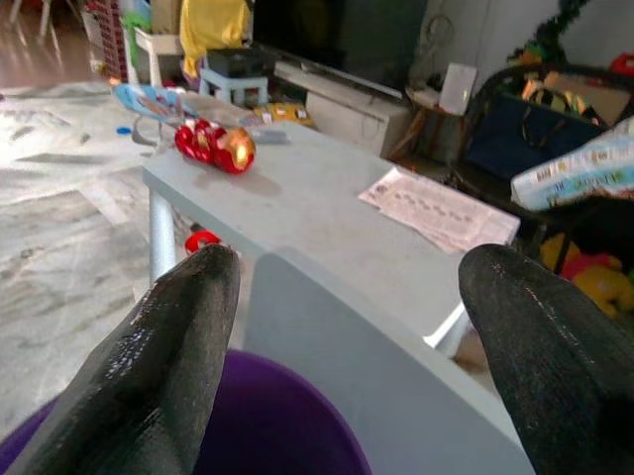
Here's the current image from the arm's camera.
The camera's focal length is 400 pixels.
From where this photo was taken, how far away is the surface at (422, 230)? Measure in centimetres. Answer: 81.1 cm.
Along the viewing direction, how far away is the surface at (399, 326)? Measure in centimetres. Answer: 36.1 cm.
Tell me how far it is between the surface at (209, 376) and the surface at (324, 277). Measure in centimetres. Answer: 32.6 cm.
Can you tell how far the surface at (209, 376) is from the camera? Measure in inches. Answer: 3.0 in.
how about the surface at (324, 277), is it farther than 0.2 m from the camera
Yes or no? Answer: Yes.
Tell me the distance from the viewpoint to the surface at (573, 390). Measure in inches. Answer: 2.4 in.
